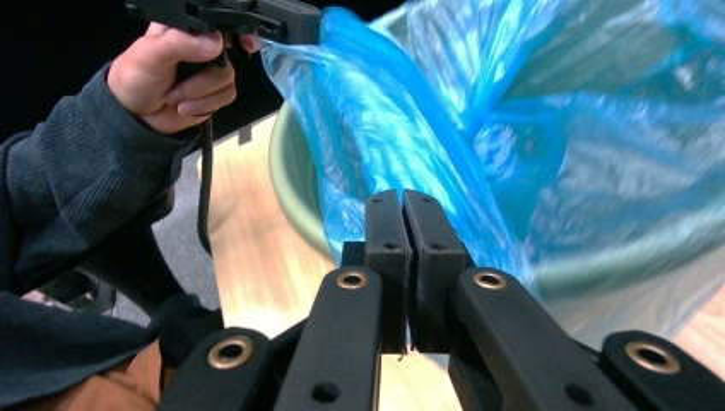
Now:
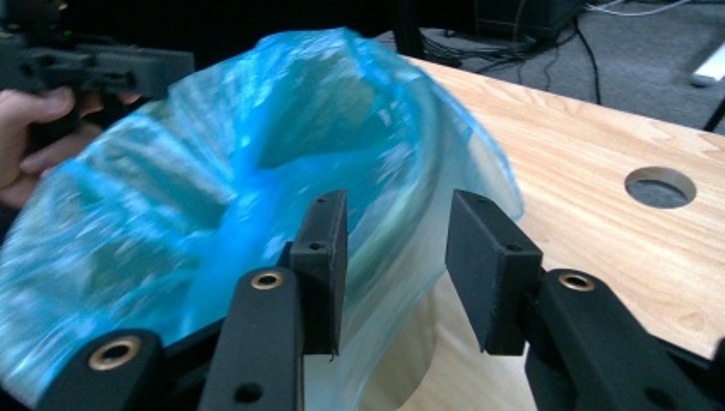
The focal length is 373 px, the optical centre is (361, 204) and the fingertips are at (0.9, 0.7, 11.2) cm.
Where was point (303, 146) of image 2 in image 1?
[551, 91]
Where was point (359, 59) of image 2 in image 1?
[676, 4]
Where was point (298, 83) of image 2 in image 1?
[578, 20]
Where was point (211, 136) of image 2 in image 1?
[451, 61]
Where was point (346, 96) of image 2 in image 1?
[633, 44]
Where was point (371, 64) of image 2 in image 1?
[698, 11]
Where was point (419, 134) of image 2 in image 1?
out of view
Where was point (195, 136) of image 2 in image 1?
[432, 57]
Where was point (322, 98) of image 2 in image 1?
[600, 42]
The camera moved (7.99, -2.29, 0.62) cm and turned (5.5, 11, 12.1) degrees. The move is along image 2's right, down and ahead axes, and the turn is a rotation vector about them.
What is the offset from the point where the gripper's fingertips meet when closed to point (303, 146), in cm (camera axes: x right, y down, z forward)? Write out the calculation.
Same point in image 1: (551, 91)
Lens distortion: small
Corrected for the turn = (551, 91) rotated by (-5.5, -11, -12.1) degrees = (444, 109)
Parallax in x = 444 - 303 = 141 px
Pixels from centre = 444 - 361 = 83 px
Depth = (focal length * move right - pixels from centre * move ahead) / parallax = (373 * 7.99 - 83 * 0.62) / 141 = (2980.27 - 51.46) / 141 = 2928.81 / 141 = 20.8 cm
Right of the camera = (x - centre x) * depth / focal length = (303 - 361) * 20.8 / 373 = -3.2 cm
Down from the camera = (y - centre y) * depth / focal length = (146 - 204) * 20.8 / 373 = -3.2 cm
Offset = (right, down, depth) - fingertips = (-3.2, -3.2, 20.8) - (0.9, 0.7, 11.2) = (-4.1, -3.9, 9.6) cm
Between the fingers? no
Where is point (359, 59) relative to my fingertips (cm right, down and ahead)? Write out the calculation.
Same point in image 1: (676, 4)
Lens distortion: small
Corrected for the turn = (676, 4) rotated by (-5.5, -11, -12.1) degrees = (523, 23)
Parallax in x = 523 - 359 = 164 px
Pixels from centre = 523 - 361 = 162 px
Depth = (focal length * move right - pixels from centre * move ahead) / parallax = (373 * 7.99 - 162 * 0.62) / 164 = (2980.27 - 100.44) / 164 = 2879.83 / 164 = 17.6 cm
Right of the camera = (x - centre x) * depth / focal length = (359 - 361) * 17.6 / 373 = -0.1 cm
Down from the camera = (y - centre y) * depth / focal length = (59 - 204) * 17.6 / 373 = -6.8 cm
Offset = (right, down, depth) - fingertips = (-0.1, -6.8, 17.6) - (0.9, 0.7, 11.2) = (-1.0, -7.5, 6.4) cm
Between the fingers? no
